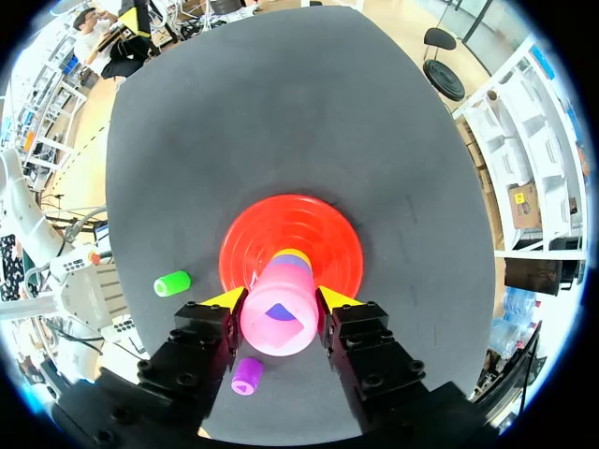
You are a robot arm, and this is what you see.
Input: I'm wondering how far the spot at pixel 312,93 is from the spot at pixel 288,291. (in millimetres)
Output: 280 millimetres
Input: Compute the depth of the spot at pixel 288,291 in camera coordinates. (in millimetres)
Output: 90 millimetres
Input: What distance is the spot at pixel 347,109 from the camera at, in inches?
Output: 9.7 inches
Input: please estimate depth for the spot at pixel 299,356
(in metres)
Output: 0.224 metres
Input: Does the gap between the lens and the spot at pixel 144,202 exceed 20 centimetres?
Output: yes
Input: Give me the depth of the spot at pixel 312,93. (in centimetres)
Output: 25.4 centimetres
